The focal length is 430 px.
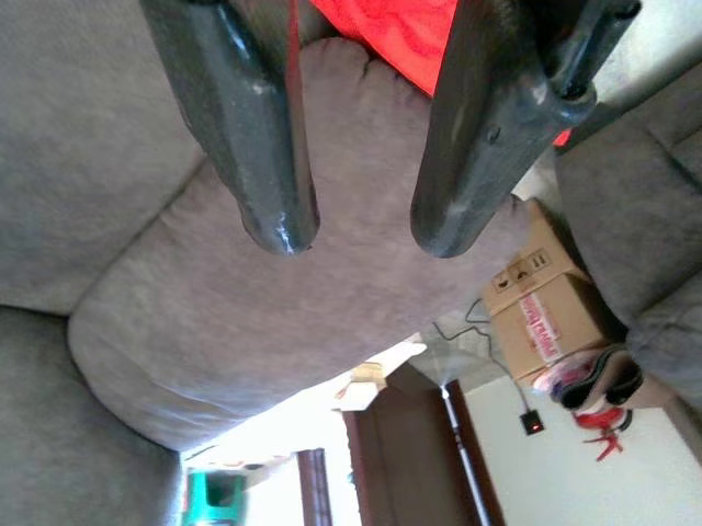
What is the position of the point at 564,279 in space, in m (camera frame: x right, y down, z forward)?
(0.498, 0.041, 1.023)

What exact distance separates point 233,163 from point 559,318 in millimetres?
1073

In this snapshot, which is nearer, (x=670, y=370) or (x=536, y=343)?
(x=670, y=370)

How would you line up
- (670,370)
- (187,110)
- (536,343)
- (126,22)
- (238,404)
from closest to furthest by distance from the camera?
(187,110)
(126,22)
(238,404)
(670,370)
(536,343)

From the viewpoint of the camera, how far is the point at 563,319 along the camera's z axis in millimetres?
998

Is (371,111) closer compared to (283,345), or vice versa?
(371,111)

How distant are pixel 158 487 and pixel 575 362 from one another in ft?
2.770

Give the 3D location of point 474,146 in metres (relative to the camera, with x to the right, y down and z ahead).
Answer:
(0.018, -0.017, 0.064)

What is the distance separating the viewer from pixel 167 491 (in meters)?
0.600

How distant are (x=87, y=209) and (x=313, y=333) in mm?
245

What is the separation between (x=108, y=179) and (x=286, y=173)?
0.384 meters

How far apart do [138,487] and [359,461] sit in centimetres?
69.6

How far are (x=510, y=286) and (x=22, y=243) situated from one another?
101.5cm

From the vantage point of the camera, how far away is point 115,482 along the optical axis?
1.767ft

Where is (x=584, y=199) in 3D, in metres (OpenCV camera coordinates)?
(0.468, -0.129, 0.875)

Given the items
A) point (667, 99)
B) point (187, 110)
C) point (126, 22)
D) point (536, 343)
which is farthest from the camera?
point (536, 343)

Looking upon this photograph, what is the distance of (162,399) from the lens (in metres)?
0.528

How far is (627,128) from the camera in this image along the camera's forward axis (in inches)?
34.01

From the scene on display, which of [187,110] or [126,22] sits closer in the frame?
[187,110]

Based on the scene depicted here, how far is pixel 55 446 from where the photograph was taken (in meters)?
0.502

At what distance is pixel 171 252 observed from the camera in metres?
0.410

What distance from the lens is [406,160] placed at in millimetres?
314

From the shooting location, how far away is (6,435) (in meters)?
0.477
